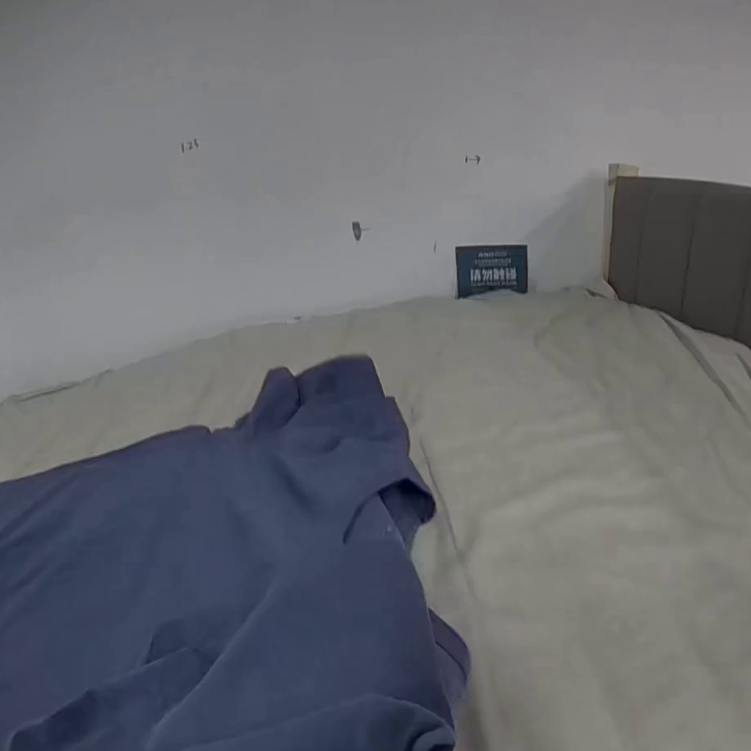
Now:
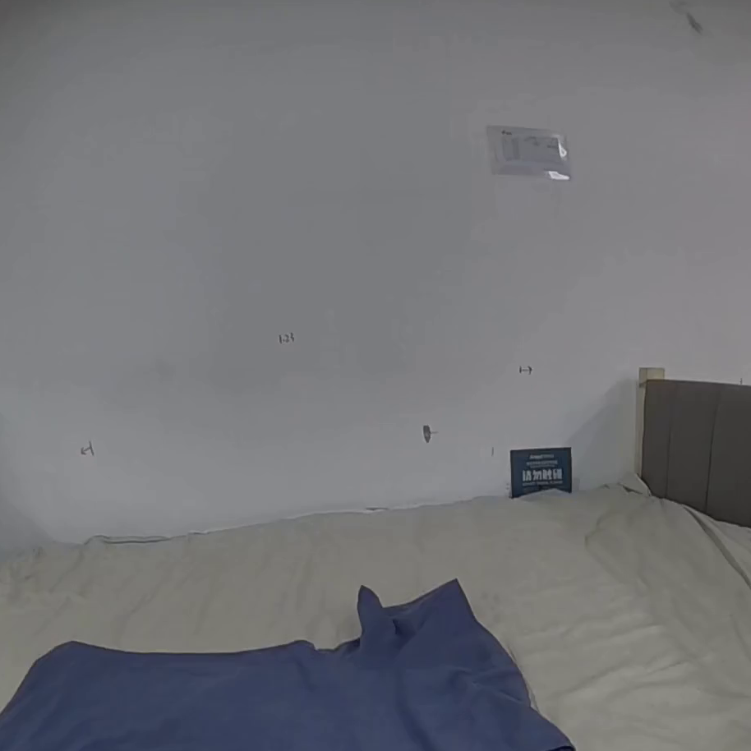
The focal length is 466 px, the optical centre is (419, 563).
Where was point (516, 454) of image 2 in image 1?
[462, 252]
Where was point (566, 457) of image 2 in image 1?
[521, 255]
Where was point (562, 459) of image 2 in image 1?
[516, 258]
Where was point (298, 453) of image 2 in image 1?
[212, 266]
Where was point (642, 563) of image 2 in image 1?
[601, 364]
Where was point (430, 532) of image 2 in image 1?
[356, 334]
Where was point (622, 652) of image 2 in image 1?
[568, 461]
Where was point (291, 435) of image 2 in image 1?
[203, 248]
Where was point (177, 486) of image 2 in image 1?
[86, 324]
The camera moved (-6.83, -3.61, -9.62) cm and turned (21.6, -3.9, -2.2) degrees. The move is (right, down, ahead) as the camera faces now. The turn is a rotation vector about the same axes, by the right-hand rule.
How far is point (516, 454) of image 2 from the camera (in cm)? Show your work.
In image 1: (462, 252)
Lens distortion: too large to triangulate
Estimated depth ≈ 122.3 cm
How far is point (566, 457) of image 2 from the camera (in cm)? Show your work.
In image 1: (521, 255)
Lens distortion: too large to triangulate
Estimated depth ≈ 123.4 cm
